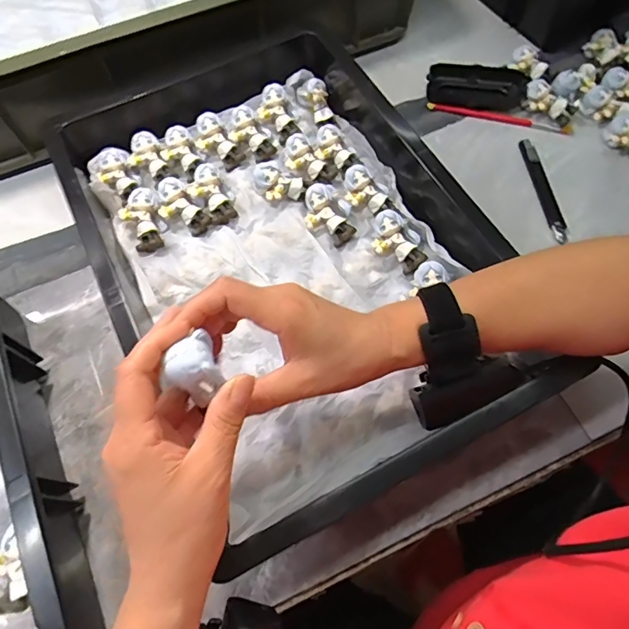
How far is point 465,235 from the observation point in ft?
1.341

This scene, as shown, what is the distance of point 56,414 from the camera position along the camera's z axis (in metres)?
0.408

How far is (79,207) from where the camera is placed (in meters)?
0.397

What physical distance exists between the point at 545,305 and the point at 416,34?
420 mm

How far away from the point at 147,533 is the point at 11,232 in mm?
396

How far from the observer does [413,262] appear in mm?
423

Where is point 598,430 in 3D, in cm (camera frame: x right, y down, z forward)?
(23.7, 9.7, 38.9)

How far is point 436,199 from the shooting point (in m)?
0.438

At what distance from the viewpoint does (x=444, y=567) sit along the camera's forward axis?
0.747m

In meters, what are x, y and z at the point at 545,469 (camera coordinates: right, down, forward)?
(0.189, 0.127, 0.383)

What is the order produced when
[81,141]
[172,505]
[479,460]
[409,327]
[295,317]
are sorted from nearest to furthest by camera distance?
1. [172,505]
2. [295,317]
3. [409,327]
4. [479,460]
5. [81,141]

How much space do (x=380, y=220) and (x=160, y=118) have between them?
264 mm

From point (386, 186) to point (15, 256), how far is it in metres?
0.377

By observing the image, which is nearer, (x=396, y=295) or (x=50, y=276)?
(x=396, y=295)

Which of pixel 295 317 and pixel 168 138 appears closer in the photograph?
pixel 295 317

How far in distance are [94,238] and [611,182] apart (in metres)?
0.468

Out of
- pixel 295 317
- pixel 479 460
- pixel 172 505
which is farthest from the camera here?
pixel 479 460

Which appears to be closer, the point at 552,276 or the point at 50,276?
the point at 552,276

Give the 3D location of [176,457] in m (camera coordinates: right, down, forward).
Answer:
(-0.068, 0.070, 0.230)

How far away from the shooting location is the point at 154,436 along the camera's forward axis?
22.4cm

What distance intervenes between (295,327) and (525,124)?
0.380 meters

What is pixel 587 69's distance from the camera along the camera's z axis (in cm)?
46.3

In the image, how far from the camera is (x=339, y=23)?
526 mm
